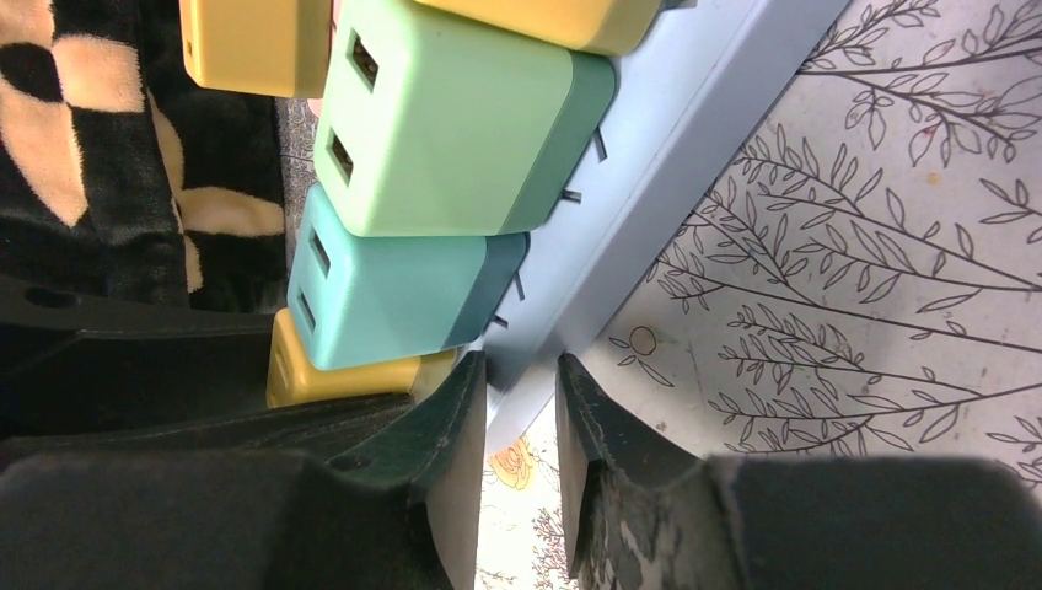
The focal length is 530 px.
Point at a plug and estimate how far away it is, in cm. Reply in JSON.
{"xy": [465, 110], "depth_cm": 8.5}
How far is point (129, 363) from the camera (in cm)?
13.0
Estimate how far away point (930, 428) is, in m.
0.09
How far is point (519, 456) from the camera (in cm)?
19.1
